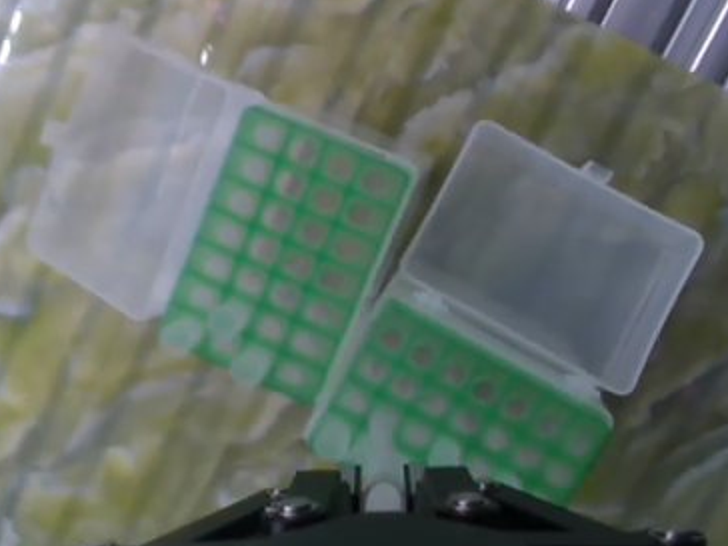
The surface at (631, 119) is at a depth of 51.8 cm.
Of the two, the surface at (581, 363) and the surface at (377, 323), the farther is the surface at (581, 363).
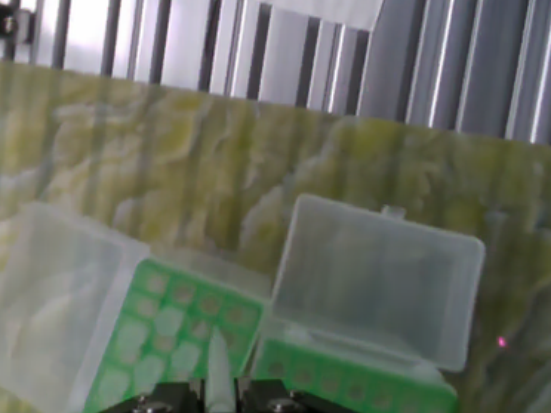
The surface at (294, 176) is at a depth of 53.7 cm.
